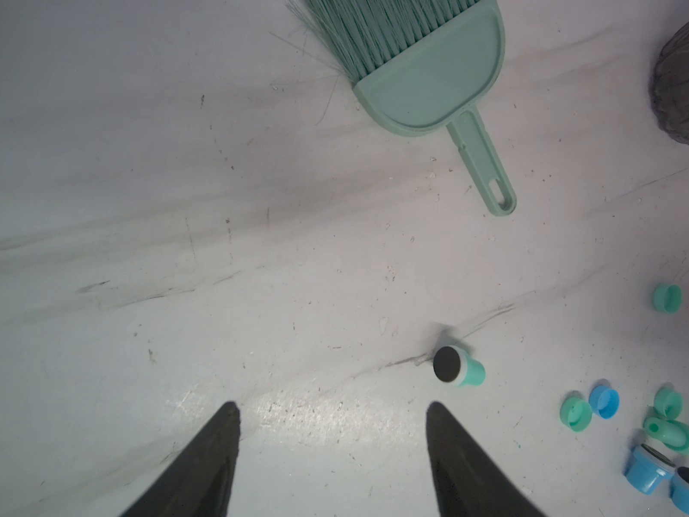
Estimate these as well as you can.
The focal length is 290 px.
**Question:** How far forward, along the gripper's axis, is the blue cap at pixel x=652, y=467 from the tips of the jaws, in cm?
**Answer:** 9.6 cm.

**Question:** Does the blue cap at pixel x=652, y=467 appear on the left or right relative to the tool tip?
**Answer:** Right.

